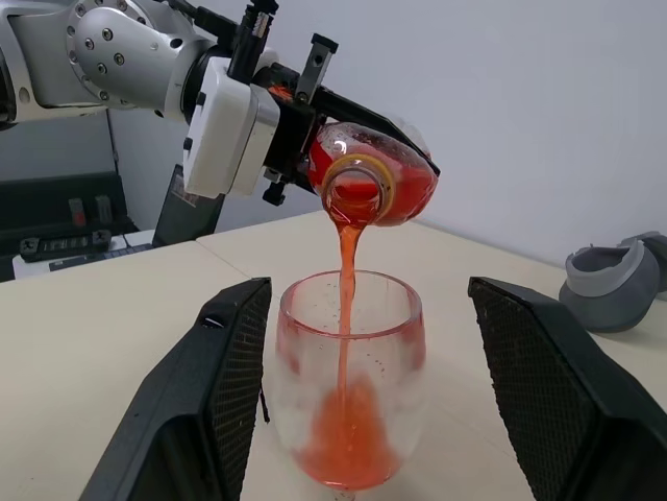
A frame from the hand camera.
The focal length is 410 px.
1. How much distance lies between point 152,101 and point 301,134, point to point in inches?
Around 3.2 in.
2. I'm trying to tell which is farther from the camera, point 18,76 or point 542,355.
Point 18,76.
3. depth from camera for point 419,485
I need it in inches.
Around 9.9 in.
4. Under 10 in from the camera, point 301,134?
Yes.
